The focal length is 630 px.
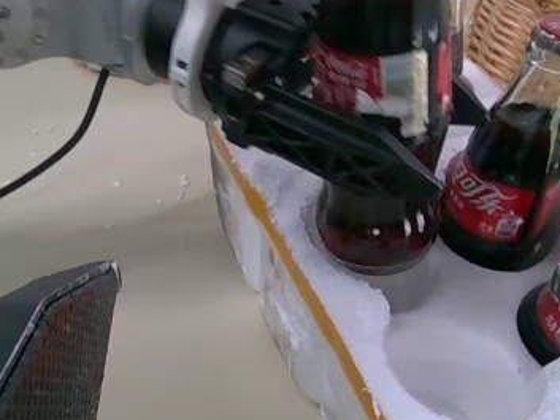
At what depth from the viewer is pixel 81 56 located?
280mm

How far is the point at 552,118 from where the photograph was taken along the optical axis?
0.287 metres

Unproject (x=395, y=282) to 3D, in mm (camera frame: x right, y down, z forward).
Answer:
(57, 36, 309)

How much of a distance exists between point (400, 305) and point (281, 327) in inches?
2.90

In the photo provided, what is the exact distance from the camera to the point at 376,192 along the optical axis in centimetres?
25.1

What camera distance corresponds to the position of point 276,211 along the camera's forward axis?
0.312 metres

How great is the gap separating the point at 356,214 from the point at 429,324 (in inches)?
2.62

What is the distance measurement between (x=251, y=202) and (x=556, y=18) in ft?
0.524

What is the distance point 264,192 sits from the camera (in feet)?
1.049

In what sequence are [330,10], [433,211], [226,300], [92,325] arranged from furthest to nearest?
[226,300], [433,211], [330,10], [92,325]

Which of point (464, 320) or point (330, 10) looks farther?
point (464, 320)

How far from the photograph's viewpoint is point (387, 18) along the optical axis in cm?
21.9

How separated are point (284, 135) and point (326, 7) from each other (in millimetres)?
50

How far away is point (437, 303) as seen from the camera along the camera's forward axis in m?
0.307

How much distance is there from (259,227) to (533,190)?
5.26 inches

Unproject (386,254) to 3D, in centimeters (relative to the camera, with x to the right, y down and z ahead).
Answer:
(4.8, 2.0, 28.5)

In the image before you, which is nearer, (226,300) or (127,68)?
(127,68)

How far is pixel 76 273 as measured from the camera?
0.091 m

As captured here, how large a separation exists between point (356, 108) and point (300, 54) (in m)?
0.030

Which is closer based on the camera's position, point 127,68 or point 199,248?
point 127,68

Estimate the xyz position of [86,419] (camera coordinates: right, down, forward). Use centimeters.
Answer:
(-2.7, 3.0, 8.5)

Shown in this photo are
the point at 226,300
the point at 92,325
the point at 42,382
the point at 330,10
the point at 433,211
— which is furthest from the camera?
the point at 226,300

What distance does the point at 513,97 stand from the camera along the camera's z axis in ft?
0.945
